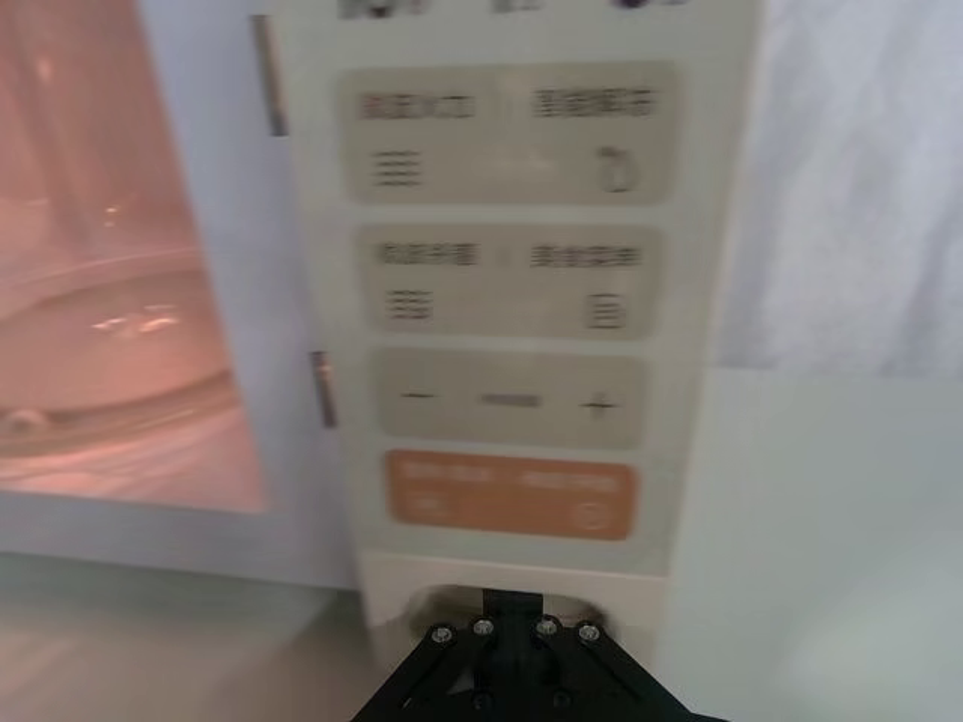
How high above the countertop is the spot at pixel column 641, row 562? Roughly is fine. Measured up from the countertop, the spot at pixel column 641, row 562 is at 71 mm.
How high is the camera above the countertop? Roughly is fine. The camera is 183 mm above the countertop.
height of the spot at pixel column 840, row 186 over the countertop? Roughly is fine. Relative to the countertop, the height of the spot at pixel column 840, row 186 is 93 mm.
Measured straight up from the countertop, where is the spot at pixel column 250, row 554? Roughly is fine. Measured up from the countertop, the spot at pixel column 250, row 554 is at 23 mm.
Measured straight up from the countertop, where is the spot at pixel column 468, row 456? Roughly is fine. Measured up from the countertop, the spot at pixel column 468, row 456 is at 99 mm.
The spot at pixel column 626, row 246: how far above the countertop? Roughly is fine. Measured up from the countertop, the spot at pixel column 626, row 246 is at 149 mm.
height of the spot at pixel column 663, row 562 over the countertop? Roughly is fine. Relative to the countertop, the height of the spot at pixel column 663, row 562 is 71 mm.
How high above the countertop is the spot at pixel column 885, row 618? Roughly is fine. Relative to the countertop, the height of the spot at pixel column 885, row 618 is 0 mm.
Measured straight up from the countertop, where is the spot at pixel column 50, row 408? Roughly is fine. The spot at pixel column 50, row 408 is 48 mm above the countertop.
